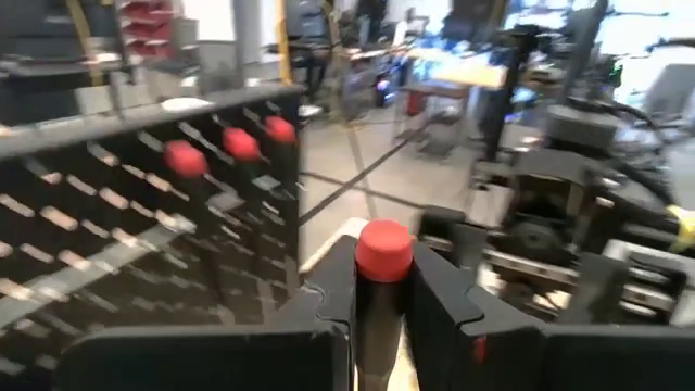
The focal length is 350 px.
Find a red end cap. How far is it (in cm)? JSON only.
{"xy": [240, 142], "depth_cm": 20.7}
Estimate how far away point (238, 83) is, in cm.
351.2
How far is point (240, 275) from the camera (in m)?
0.277
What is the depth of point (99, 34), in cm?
217.5
